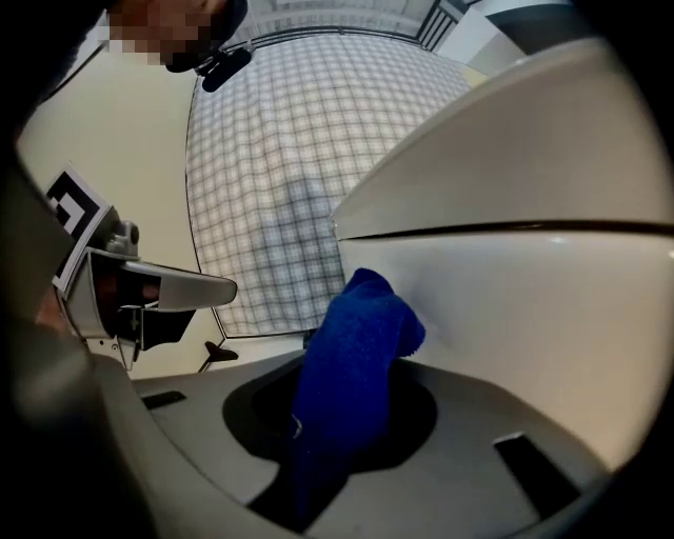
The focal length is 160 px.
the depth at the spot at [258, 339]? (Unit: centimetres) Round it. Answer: I'd say 69 centimetres.
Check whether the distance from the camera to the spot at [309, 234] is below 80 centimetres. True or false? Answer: True
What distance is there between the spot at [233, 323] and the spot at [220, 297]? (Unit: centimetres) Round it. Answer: Looks like 70 centimetres.
